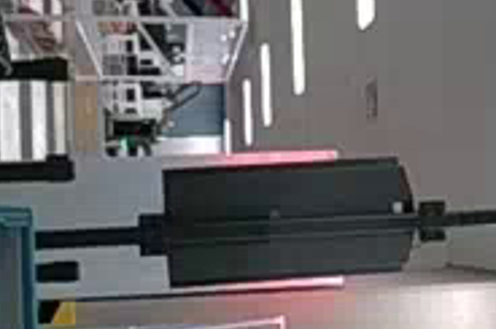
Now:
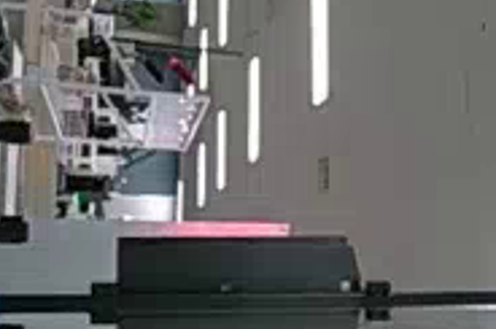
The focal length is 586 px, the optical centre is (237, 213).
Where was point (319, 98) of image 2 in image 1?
[365, 20]
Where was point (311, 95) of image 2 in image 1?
[356, 17]
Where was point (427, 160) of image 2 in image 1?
[482, 76]
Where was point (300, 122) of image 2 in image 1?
[346, 46]
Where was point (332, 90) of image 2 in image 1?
[379, 10]
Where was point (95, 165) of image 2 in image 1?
[141, 110]
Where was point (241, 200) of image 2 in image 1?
[288, 134]
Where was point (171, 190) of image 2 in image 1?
[218, 130]
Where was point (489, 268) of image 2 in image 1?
out of view
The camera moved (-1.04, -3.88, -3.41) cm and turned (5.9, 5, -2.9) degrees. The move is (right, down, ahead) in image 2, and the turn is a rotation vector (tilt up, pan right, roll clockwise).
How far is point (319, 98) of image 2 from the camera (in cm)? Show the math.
Same point in image 1: (365, 20)
Lens distortion: small
With the camera's turn undone = (365, 20) rotated by (-5.9, -5, 2.9) degrees = (317, 92)
Disparity in y = 92 - 98 = -6 px, too small to triangulate
Estimated depth ≈ 464.3 cm
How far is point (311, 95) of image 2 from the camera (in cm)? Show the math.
Same point in image 1: (356, 17)
Lens distortion: small
With the camera's turn undone = (356, 17) rotated by (-5.9, -5, 2.9) degrees = (309, 89)
Disparity in y = 89 - 95 = -6 px, too small to triangulate
Estimated depth ≈ 488.8 cm
